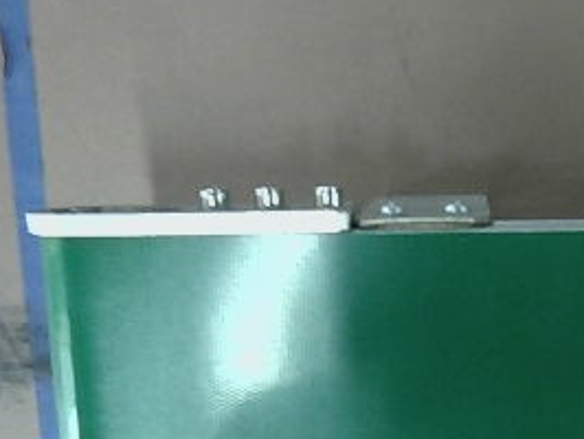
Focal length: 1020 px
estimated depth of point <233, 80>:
12.5 inches
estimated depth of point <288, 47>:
12.4 inches
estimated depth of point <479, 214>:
9.7 inches
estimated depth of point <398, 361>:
9.8 inches
